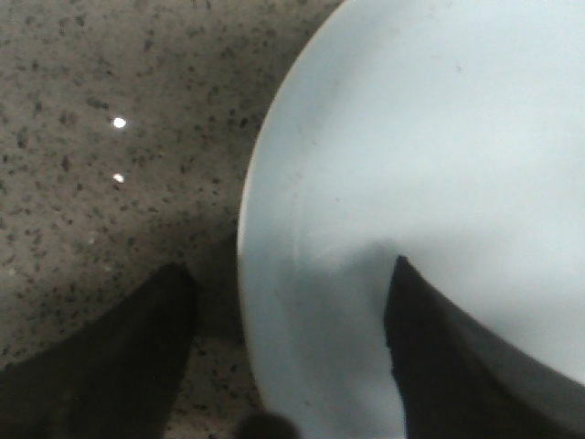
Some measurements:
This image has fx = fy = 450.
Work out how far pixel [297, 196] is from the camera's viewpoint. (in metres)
approximately 0.126 m
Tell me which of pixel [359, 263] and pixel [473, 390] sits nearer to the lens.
pixel [473, 390]
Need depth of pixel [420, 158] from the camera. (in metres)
approximately 0.132 m
